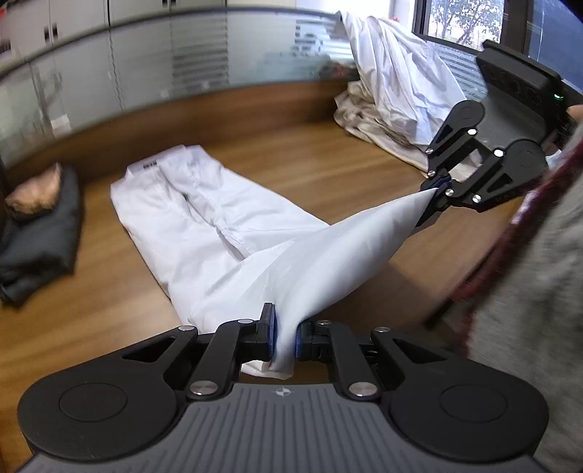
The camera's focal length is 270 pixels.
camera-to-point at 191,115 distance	0.573 metres
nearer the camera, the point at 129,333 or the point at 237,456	the point at 237,456
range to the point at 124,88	0.442 metres
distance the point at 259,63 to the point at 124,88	0.336 metres
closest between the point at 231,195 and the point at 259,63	the point at 231,195
